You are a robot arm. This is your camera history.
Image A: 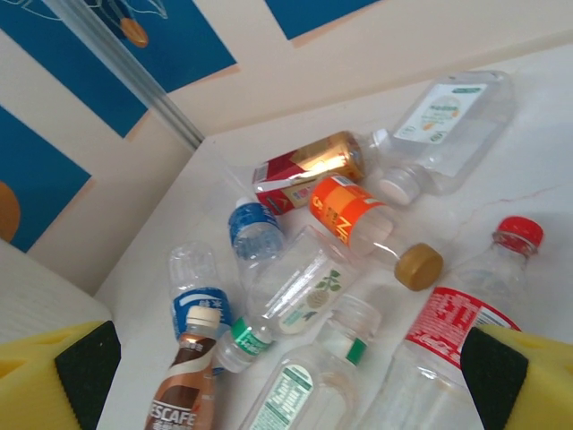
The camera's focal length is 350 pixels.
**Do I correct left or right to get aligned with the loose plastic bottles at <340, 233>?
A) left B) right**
B

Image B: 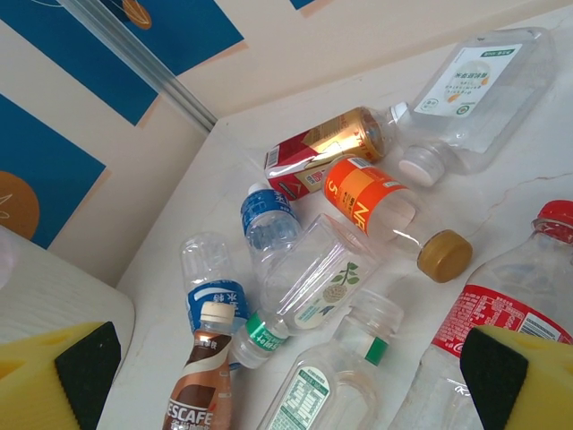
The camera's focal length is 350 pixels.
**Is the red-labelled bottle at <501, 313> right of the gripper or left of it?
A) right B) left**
A

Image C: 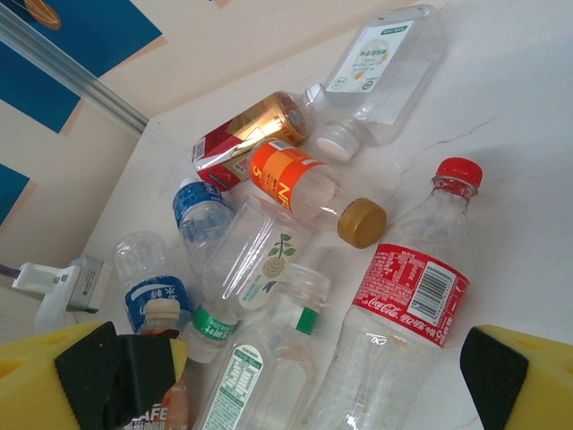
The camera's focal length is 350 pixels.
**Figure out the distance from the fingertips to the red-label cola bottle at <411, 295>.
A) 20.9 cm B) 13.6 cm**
B

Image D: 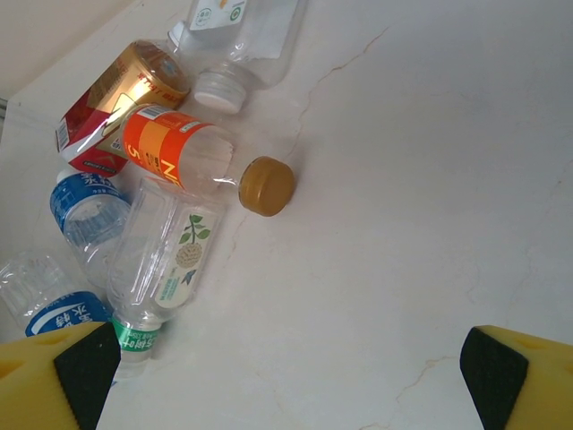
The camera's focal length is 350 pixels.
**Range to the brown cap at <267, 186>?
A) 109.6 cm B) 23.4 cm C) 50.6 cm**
B

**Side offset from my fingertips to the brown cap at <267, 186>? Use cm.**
1.4 cm left

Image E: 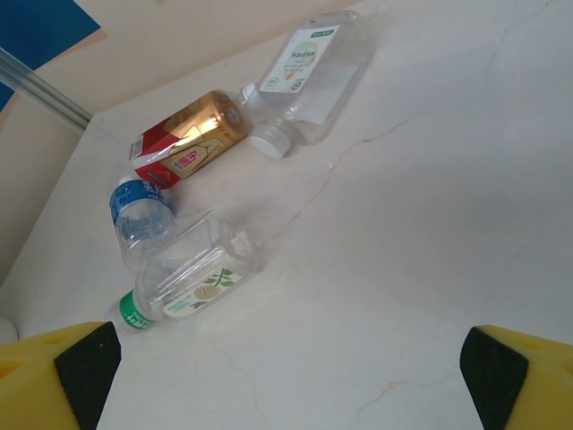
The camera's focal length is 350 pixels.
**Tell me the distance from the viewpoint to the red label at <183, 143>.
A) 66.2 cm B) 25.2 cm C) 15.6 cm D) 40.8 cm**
D

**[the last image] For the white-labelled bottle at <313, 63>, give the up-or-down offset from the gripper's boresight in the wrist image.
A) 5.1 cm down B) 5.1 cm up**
B

